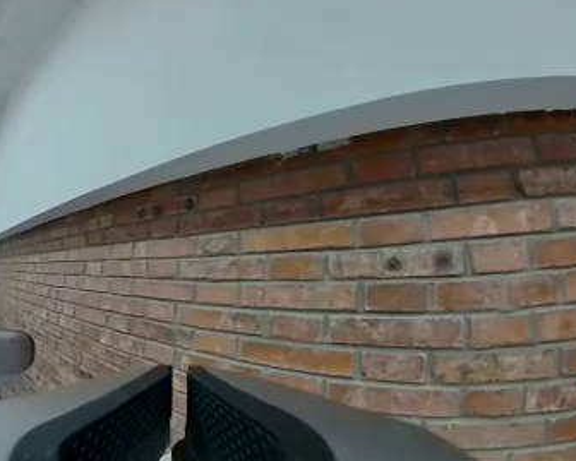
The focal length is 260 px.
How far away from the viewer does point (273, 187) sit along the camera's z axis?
0.56 m

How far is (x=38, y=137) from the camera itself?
2.772 ft

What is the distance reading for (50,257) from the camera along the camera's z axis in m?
0.85

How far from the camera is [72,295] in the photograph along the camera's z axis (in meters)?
0.74

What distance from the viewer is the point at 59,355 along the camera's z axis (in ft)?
2.34

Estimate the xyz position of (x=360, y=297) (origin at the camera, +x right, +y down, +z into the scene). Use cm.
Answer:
(13.1, 11.4, 47.2)

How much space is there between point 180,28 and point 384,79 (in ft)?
1.80

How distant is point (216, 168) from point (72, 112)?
2.342 feet

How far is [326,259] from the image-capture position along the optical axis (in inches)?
19.82

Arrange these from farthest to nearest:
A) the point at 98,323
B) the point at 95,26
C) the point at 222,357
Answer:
the point at 95,26
the point at 98,323
the point at 222,357

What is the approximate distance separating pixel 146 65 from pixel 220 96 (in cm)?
33.8

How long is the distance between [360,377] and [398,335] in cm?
9.7

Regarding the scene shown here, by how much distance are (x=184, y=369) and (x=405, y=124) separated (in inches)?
26.85

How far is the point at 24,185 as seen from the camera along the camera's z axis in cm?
82.3

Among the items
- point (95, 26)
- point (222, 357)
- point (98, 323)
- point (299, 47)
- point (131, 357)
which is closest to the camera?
point (299, 47)

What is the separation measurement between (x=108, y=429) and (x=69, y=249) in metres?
1.12

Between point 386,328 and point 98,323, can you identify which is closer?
point 386,328

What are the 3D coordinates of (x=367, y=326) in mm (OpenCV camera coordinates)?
(145, 162, 458)

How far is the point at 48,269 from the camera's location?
0.84 meters

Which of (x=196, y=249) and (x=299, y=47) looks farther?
(x=196, y=249)

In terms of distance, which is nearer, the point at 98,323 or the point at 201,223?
the point at 201,223

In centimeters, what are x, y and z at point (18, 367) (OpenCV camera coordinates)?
(-13.4, 7.5, 7.4)

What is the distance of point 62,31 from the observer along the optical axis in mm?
1083
